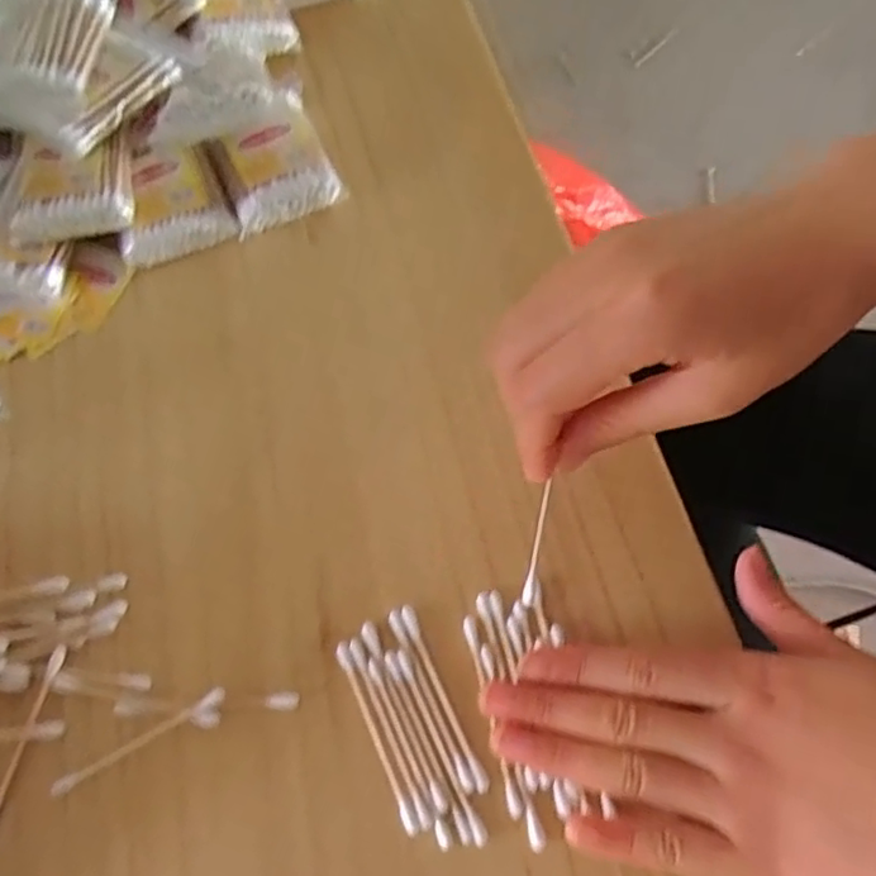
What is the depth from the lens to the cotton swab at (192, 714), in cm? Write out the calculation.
Opposite edges: (54, 796), (225, 698)
Real size across the line of sight ~ 7.4 cm
Apparent size = sqrt((225 - 54)**2 + (796 - 698)**2) = 197 px
Focal length ~ 740 px
Distance from the camera = focal length * real size / apparent size = 740 * 7.4 / 197 = 27.8 cm
